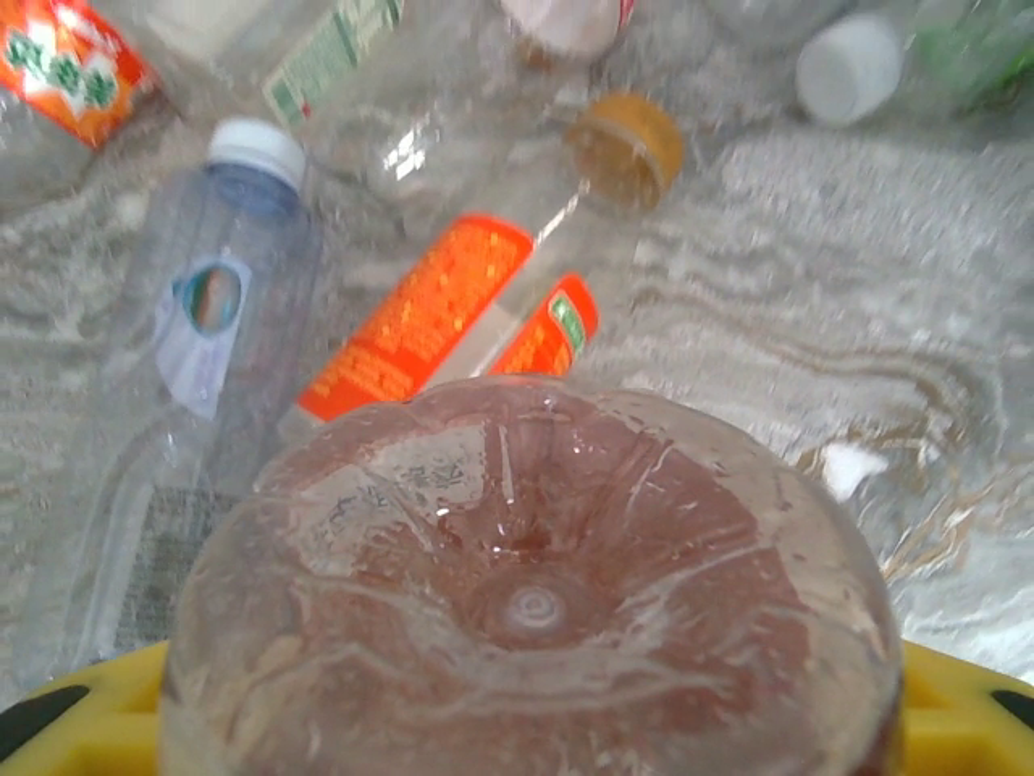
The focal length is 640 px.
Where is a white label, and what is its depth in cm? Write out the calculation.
Location: (202, 303)
Endpoints: (175, 400), (214, 258)
Size in pixels = √((214 - 175)² + (400 - 258)²) = 147 px
True size ≈ 5.6 cm
Distance from the camera = focal length × true size / size in pixels = 640 × 5.6 / 147 = 24.4 cm
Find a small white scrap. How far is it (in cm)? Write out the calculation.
Location: (849, 464)
Endpoints: (832, 443), (861, 480)
Size in pixels = √((861 - 832)² + (480 - 443)²) = 47 px
True size ≈ 1.5 cm
Distance from the camera = focal length × true size / size in pixels = 640 × 1.5 / 47 = 20.4 cm
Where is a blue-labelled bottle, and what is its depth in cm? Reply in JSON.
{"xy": [196, 387], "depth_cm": 23.1}
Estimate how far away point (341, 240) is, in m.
0.248
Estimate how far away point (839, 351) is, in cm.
22.5
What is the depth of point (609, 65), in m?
0.266
